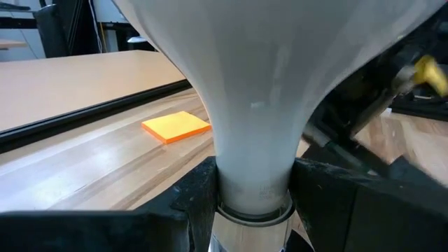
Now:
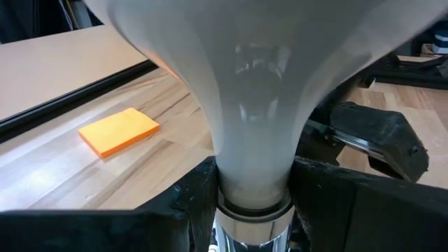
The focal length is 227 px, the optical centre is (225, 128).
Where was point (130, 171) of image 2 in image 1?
[192, 154]
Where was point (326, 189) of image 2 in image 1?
on the gripper
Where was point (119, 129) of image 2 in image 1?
[176, 125]
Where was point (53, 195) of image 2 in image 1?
[132, 164]
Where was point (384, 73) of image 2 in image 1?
[400, 105]
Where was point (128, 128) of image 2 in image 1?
[184, 125]
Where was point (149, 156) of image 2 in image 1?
[206, 146]
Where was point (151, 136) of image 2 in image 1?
[204, 132]
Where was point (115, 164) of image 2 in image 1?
[178, 148]
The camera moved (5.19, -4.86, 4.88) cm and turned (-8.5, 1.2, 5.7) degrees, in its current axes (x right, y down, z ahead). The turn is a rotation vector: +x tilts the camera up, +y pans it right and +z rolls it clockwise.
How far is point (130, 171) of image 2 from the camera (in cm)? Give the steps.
Same point in image 1: (192, 154)
Lens distortion: small
Corrected for the turn = (192, 154) rotated by (8.5, -1.2, -5.7) degrees = (188, 124)
Shift in x = 188 − 130 = 58 px
Pixels from centre = 188 − 225 = -37 px
Depth = (focal length × move right − pixels from centre × move ahead) / shift = (227 × 5.19 − (-37) × 4.88) / 58 = (1178.13 − (-180.56)) / 58 = 1358.69 / 58 = 23.4 cm
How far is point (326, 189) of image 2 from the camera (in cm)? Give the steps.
Same point in image 1: it moves with the camera, so can't triangulate
Estimated depth ≈ 7.2 cm
